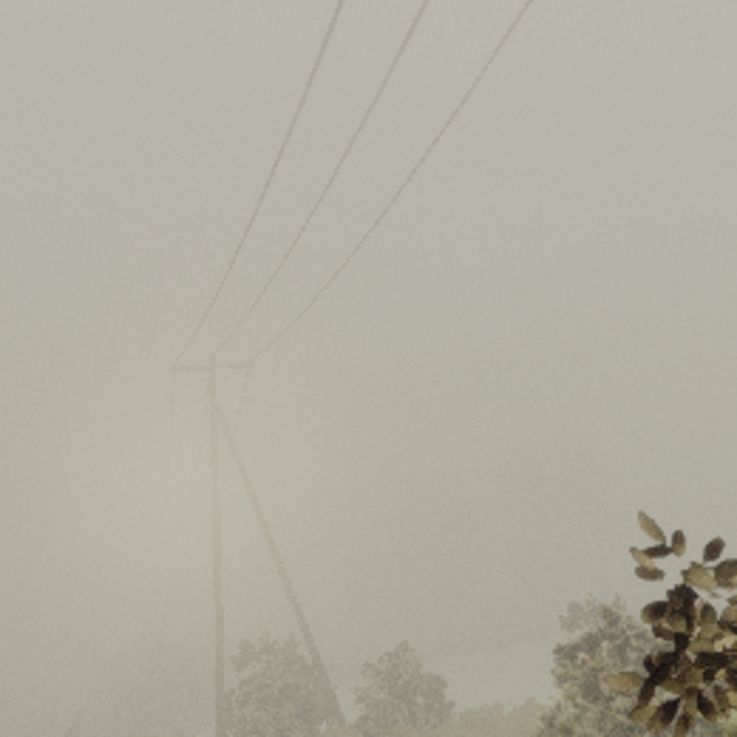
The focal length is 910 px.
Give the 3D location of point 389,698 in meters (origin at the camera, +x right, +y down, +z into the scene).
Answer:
(0.68, 7.51, 22.72)

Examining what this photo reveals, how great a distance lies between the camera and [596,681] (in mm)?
11535

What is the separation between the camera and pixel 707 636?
377 cm

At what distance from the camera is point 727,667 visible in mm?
3776

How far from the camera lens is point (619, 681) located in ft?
12.5

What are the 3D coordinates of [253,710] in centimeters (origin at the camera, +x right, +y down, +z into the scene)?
(-263, 818, 2425)

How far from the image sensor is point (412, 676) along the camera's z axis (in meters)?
23.7

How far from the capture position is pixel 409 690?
900 inches
